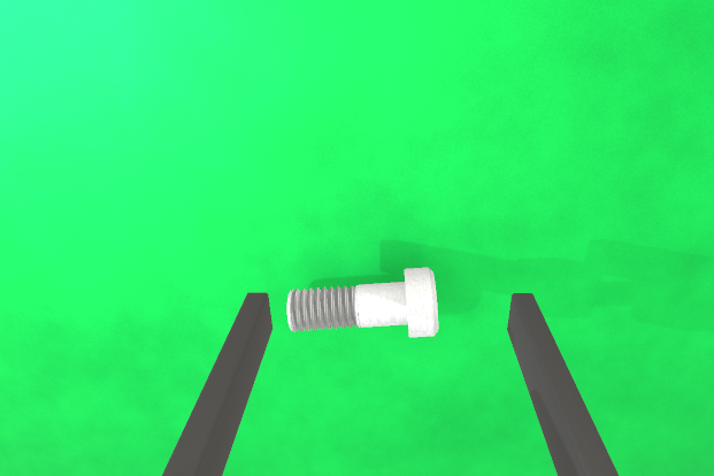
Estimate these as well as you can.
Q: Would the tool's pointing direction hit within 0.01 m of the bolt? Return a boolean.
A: False
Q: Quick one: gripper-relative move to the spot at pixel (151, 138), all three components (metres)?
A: Left 0.102 m, up 0.047 m, forward 0.056 m
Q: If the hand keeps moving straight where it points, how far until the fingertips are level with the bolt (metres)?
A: ~0.031 m
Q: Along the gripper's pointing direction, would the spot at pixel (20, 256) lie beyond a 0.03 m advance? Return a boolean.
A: True
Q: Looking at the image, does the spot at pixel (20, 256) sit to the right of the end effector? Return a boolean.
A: False
